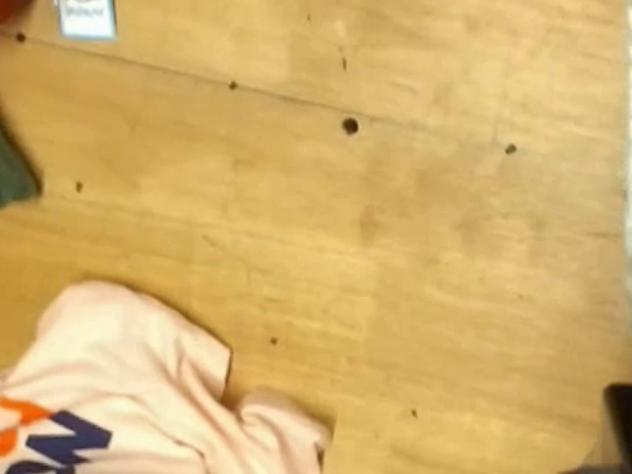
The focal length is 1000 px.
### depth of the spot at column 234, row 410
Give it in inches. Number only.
24.5

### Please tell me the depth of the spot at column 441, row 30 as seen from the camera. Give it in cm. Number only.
54.8

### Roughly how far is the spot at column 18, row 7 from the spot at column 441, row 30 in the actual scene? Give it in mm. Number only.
248

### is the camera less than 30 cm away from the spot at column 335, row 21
No

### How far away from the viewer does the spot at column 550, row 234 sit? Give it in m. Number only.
0.544

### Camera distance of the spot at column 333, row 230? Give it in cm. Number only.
58.6

